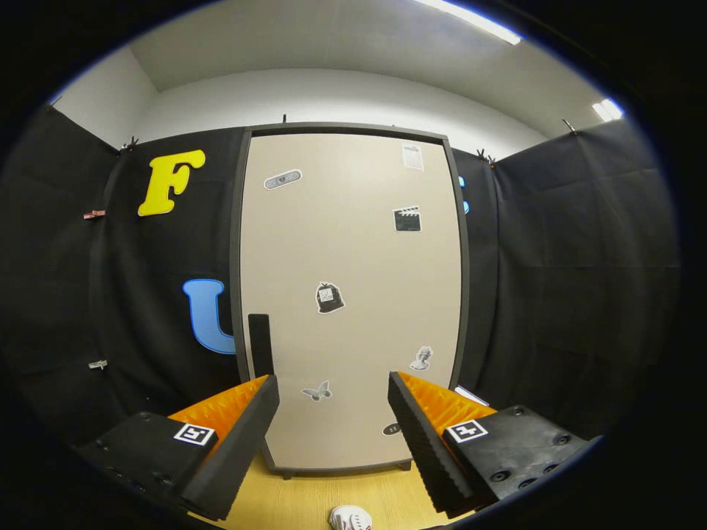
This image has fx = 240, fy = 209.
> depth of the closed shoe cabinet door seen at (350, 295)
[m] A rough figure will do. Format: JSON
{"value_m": 0.35}
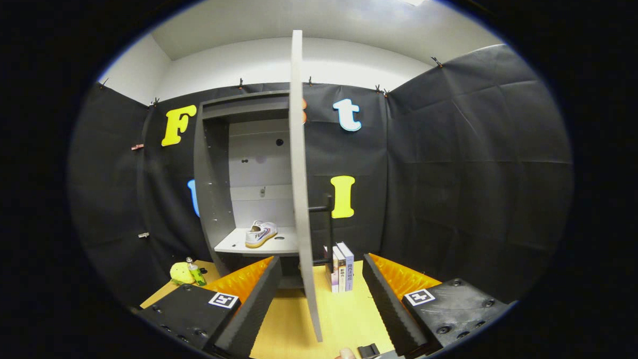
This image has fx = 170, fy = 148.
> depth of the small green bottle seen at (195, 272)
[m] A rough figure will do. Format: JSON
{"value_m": 0.54}
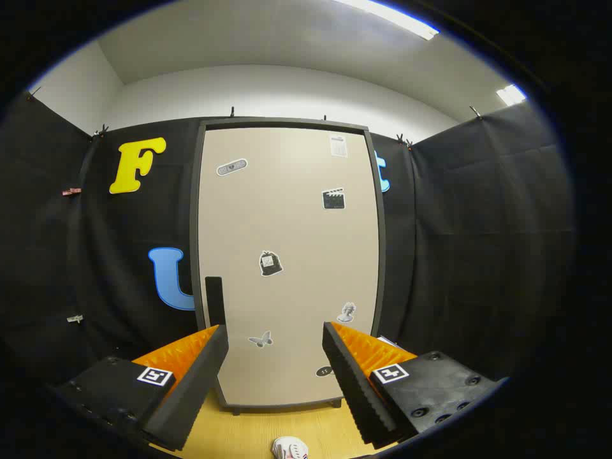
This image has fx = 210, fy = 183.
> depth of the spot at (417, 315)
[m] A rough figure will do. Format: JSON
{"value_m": 0.97}
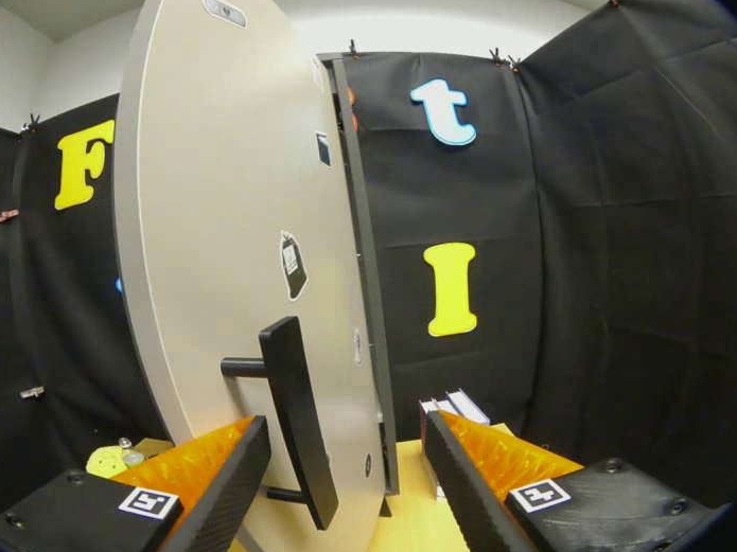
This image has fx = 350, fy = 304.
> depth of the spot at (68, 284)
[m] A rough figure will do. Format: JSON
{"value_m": 0.77}
